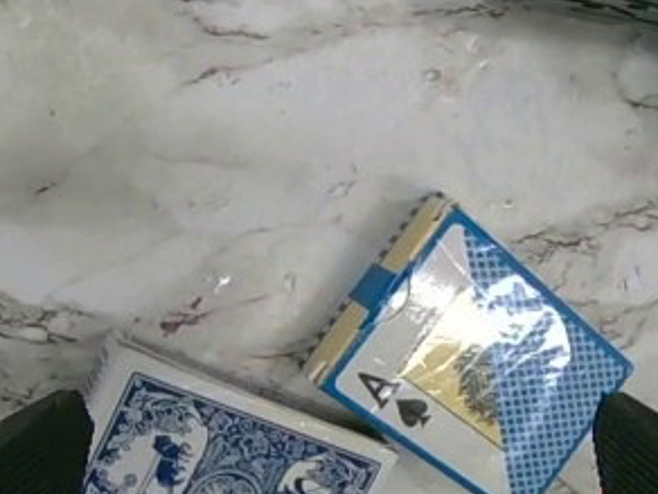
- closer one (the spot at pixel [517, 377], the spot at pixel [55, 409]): The spot at pixel [55, 409]
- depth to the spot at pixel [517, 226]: 0.285 metres
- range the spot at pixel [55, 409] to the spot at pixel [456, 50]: 0.174 metres
